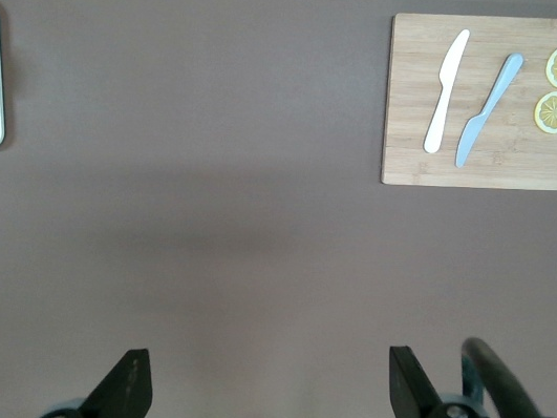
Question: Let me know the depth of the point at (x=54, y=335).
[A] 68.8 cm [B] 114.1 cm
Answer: [A] 68.8 cm

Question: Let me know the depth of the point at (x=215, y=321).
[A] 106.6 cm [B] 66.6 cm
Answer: [B] 66.6 cm

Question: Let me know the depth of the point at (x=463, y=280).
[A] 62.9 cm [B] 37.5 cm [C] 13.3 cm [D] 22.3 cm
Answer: [A] 62.9 cm

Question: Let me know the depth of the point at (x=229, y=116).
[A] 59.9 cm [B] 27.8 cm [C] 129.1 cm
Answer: [A] 59.9 cm

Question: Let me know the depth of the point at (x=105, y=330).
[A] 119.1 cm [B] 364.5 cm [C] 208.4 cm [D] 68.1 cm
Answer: [D] 68.1 cm

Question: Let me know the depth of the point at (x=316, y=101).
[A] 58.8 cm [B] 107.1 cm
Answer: [A] 58.8 cm

